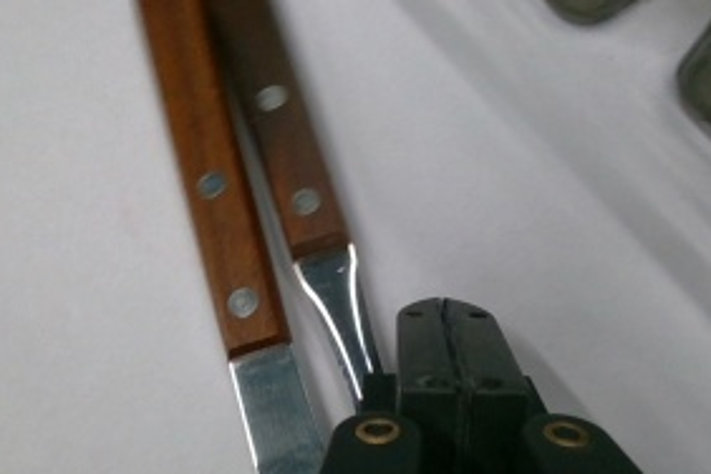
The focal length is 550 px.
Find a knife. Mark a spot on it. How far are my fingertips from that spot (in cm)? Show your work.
Where the fingertips would meet: pixel (428, 334), depth ≈ 11.2 cm
Knife: pixel (273, 397), depth ≈ 11.0 cm
Ahead = object depth − fingertip depth = 11.0 − 11.2 = -0.2 cm
Right of the fingertips ≈ -3.1 cm
Down from the fingertips ≈ 1.2 cm
Total distance = √(ahead² + right² + down²) = √((-0.2)² + (-3.1)² + 1.2²) = 3.3 cm
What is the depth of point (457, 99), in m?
0.13
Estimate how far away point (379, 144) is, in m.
0.13
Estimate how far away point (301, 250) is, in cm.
11.7
